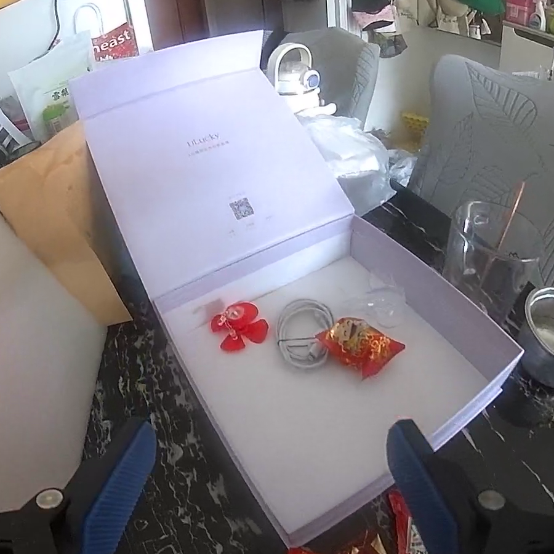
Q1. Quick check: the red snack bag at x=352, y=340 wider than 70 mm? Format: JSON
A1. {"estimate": false}

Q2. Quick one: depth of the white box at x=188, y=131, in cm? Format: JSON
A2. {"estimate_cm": 35.3}

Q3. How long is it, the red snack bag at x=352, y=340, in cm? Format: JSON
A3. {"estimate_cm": 5.5}

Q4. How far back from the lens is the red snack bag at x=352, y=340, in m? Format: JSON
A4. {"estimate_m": 0.306}

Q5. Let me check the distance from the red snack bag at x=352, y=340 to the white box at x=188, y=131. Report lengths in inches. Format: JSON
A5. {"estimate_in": 10.5}

